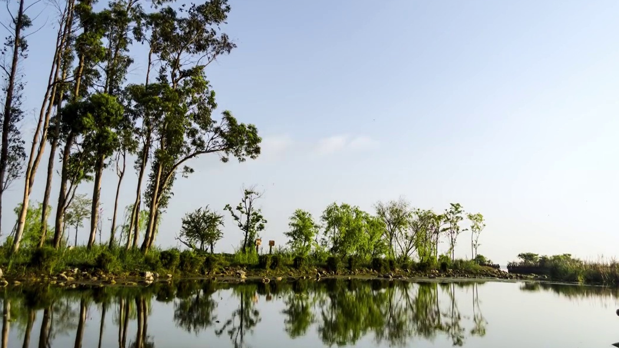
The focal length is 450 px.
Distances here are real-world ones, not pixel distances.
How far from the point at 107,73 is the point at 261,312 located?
1587cm

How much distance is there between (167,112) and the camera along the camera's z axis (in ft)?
71.8

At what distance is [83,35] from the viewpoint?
758 inches

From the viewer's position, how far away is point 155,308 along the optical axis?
412 inches

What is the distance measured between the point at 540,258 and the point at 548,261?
3900mm

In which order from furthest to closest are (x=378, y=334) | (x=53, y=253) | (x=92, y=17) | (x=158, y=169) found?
(x=158, y=169)
(x=92, y=17)
(x=53, y=253)
(x=378, y=334)

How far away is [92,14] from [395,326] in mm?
17673

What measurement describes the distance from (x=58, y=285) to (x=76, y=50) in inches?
414

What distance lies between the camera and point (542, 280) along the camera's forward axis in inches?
1419

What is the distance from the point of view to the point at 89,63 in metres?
20.9

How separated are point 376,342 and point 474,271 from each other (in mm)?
34781

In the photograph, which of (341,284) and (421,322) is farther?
(341,284)

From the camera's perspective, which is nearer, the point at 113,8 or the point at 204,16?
the point at 113,8

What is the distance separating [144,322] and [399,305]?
8.03 metres

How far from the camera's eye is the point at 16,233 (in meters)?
16.2

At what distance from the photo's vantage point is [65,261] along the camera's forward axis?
1652cm

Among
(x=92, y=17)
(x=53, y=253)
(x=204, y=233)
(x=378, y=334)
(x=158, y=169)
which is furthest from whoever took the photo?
(x=204, y=233)

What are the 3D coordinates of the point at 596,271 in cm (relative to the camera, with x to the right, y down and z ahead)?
(2214, 755, 3405)

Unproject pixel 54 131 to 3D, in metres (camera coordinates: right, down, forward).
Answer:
(-10.37, -1.74, 19.09)

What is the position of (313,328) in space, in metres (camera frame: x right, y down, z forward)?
(0.09, 3.18, 9.38)

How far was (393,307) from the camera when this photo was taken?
43.3ft

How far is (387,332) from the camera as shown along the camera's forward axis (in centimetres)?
901

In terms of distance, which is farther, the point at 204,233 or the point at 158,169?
the point at 204,233
